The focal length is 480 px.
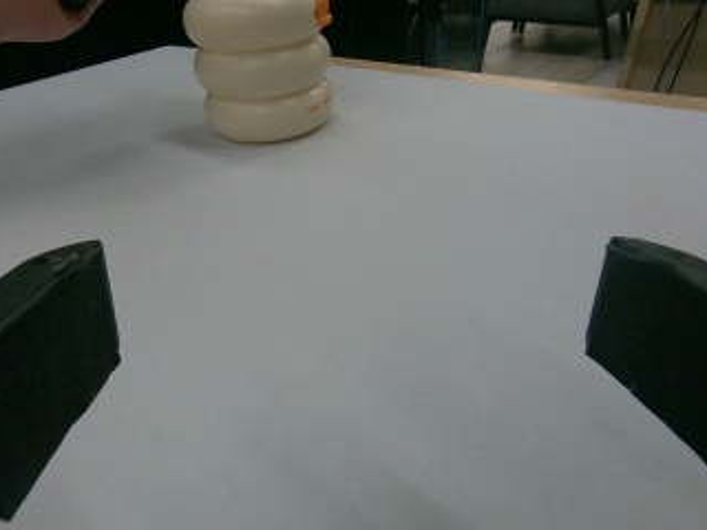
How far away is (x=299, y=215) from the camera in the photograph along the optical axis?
0.271m

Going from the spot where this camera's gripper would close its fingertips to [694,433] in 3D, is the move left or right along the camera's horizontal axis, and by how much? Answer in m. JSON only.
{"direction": "right", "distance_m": 0.052}

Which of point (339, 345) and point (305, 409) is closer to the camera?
point (305, 409)

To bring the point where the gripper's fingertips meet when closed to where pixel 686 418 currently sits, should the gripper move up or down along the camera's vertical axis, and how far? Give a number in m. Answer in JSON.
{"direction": "down", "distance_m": 0.017}

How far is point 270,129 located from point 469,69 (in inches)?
77.01

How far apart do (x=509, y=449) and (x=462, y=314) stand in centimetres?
6.1

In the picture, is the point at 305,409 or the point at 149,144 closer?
the point at 305,409

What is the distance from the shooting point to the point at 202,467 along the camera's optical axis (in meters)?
0.147

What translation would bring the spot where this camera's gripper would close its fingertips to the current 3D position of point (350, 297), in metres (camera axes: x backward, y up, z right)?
(-0.098, -0.008, -0.002)

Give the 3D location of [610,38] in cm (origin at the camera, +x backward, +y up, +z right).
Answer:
(-330.1, 150.4, 169.9)

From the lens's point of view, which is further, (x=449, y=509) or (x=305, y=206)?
(x=305, y=206)

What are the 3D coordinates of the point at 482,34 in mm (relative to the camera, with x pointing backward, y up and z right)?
(-2171, 1026, 569)

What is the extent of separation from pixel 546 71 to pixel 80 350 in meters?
3.238

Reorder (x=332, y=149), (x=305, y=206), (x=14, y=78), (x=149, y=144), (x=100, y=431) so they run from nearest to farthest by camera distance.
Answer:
(x=100, y=431) → (x=305, y=206) → (x=332, y=149) → (x=149, y=144) → (x=14, y=78)

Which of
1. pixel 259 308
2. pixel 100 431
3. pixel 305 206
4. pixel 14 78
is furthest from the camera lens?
pixel 14 78

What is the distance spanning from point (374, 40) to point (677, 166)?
1428 millimetres

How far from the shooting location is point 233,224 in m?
0.265

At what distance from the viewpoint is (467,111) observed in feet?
1.279

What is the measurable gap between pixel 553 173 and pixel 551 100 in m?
0.137

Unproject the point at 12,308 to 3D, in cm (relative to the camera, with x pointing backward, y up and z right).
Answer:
(-6.2, -0.6, -4.6)

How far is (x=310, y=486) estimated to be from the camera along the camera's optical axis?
14.1cm

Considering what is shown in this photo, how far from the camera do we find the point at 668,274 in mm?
79

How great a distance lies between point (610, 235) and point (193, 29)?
287 mm

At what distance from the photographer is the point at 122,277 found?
0.756 feet

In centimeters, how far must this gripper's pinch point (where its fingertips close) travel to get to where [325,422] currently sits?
6.6

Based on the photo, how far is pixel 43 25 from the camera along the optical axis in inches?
12.29

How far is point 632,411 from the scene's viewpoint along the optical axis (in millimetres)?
157
